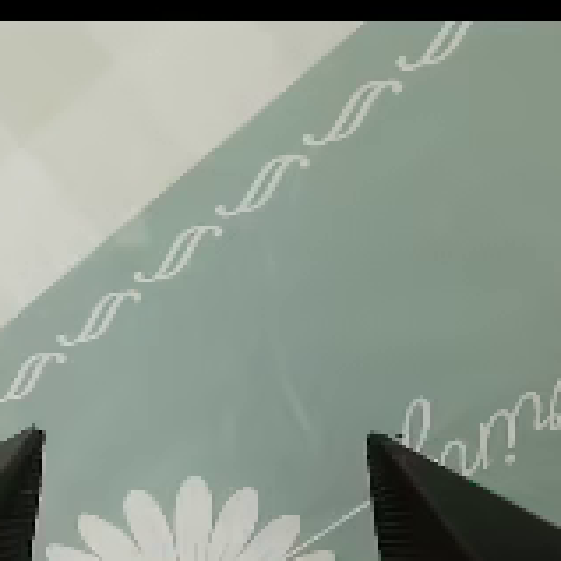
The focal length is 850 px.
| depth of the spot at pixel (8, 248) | 27.8 cm |
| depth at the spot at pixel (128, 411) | 29.7 cm |
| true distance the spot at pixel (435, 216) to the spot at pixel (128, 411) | 12.5 cm |
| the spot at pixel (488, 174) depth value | 27.7 cm |
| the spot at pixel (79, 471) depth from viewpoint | 30.3 cm |
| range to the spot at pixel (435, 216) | 28.1 cm |
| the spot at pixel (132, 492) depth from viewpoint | 30.7 cm |
